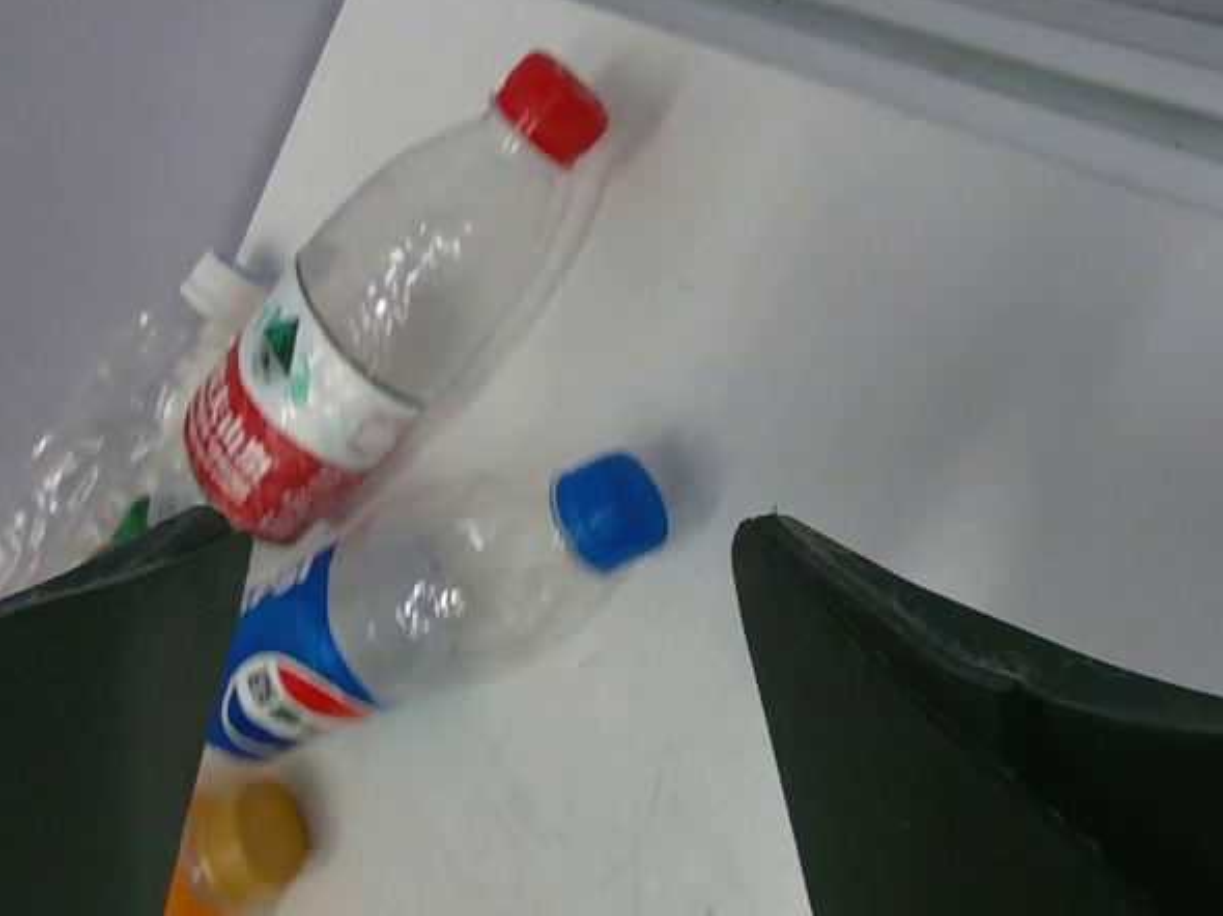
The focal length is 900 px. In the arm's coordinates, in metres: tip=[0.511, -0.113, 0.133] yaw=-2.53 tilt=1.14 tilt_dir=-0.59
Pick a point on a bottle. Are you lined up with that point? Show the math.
Bottle: pixel (454, 585)
Where the gripper would land if lowered vertically: (764, 533)
Offset right in the image ≈ -0.084 m
Offset up in the image ≈ -0.015 m
Image right, in the arm's axes = (cos(yaw), sin(yaw)) = (cos(-2.53), sin(-2.53)) = (-0.819, -0.574)
Image up, in the arm's axes = (-sin(yaw), cos(yaw)) = (0.574, -0.819)
Move = offset right × image right + offset up × image up = -0.084 × (-0.819, -0.574) + (-0.015) × (0.574, -0.819) = (0.060, 0.061) m
Target = tip + move = (0.511, -0.113) + (0.060, 0.061) = (0.571, -0.052) m
Distance to move = √(0.060² + 0.061²) = 0.086 m
Lined up (within 0.02 m)? 0.086 ≥ 0.02, so no
